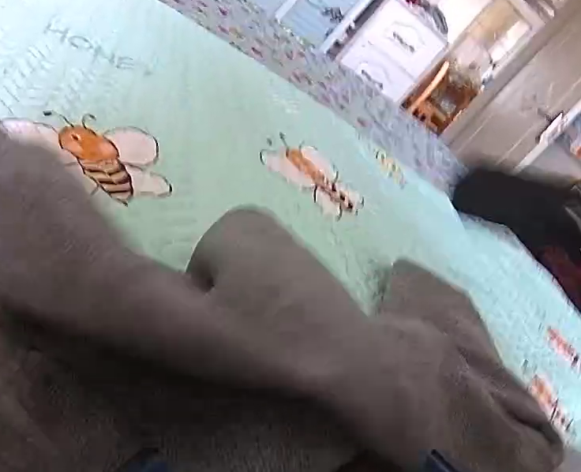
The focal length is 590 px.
### Does the surface at <20, 88> appear closer to the camera than the surface at <538, 376> in this picture? Return a boolean.
true

### Find the distance between the surface at <517, 305> and the camera. Measure in inches. Leave out the unit.
33.4

### Give me the depth of the surface at <294, 14>. Measure in inches. Leave out the unit.
95.0

### distance camera the surface at <462, 127>
Measure in inches. Leave out the unit.
136.5

### Who is nearer to the camera, the surface at <521, 158> or the surface at <84, 146>?
surface at <84, 146>

